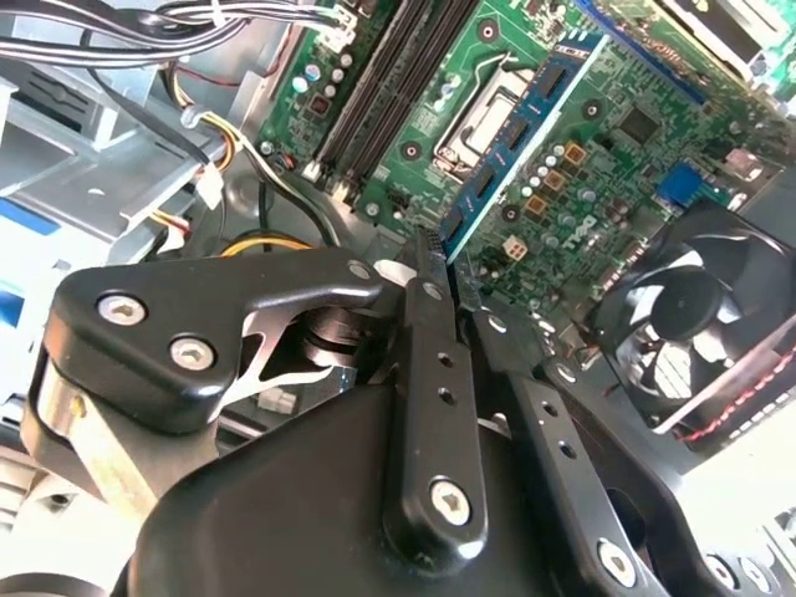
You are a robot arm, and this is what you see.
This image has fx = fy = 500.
| the fan near (697, 312) grasp width | 9.2 cm. |
| larger camera distance the fan near (697, 312) or the ram near (516, 142) | The fan. |
